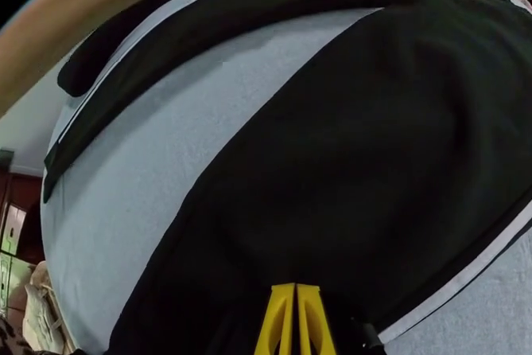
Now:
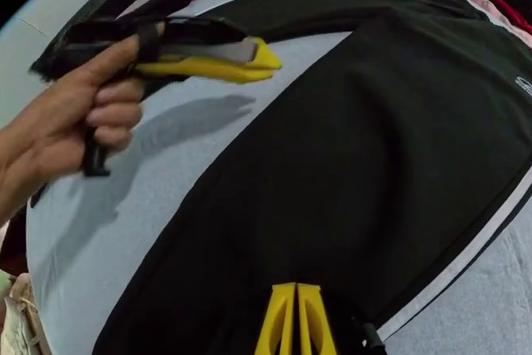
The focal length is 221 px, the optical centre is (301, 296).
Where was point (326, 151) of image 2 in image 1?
[330, 144]
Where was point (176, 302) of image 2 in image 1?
[183, 298]
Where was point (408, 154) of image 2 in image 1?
[420, 147]
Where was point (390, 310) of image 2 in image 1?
[390, 316]
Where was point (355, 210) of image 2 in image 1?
[359, 209]
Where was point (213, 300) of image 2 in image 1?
[217, 297]
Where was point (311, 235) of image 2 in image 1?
[312, 235]
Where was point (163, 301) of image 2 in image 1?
[171, 296]
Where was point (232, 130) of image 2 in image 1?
[233, 122]
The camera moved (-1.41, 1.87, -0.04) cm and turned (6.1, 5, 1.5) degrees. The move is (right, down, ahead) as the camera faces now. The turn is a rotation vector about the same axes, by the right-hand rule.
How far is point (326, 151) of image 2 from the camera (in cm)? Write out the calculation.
Same point in image 1: (330, 144)
Lens distortion: too large to triangulate
Estimated depth ≈ 15.6 cm
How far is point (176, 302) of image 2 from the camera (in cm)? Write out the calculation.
Same point in image 1: (183, 298)
Lens distortion: too large to triangulate
Estimated depth ≈ 17.4 cm
